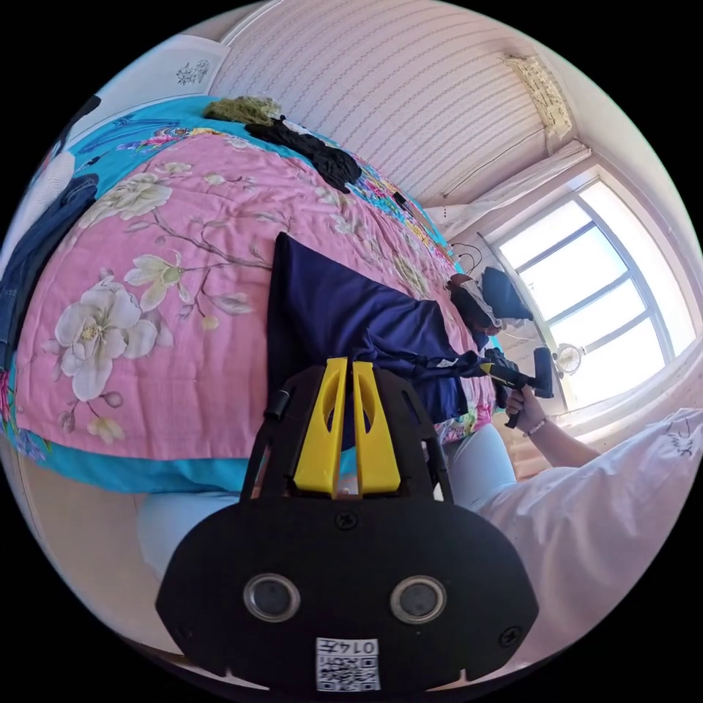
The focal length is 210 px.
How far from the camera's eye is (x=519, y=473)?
48.16 inches

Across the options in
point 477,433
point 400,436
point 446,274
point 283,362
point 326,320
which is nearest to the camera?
point 400,436

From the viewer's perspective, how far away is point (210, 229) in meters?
0.22

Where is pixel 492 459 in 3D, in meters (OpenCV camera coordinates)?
(0.380, 0.281, 0.457)

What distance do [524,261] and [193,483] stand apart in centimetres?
273.9

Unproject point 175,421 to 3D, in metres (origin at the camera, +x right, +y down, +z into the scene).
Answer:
(-0.170, 0.059, 0.144)

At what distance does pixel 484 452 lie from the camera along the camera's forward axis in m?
0.49

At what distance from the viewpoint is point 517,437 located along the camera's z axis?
4.488 ft

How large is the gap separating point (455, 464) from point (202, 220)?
30.79 inches

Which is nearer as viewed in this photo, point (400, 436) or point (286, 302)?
point (400, 436)

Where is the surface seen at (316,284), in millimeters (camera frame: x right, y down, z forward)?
(-61, -116, 310)

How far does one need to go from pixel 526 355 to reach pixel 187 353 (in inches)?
83.63

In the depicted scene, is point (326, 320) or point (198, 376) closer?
point (198, 376)

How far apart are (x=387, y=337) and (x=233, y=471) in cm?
32.0

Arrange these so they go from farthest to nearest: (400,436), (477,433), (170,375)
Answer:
(477,433) → (170,375) → (400,436)

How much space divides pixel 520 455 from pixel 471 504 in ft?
4.98

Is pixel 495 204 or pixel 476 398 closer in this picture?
pixel 476 398

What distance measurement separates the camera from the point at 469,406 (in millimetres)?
573

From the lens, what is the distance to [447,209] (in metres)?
1.74

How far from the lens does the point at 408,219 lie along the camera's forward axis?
1070 mm

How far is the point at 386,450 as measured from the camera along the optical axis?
0.07 meters

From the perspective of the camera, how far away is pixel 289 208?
36.1 cm

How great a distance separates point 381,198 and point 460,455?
125.6 centimetres
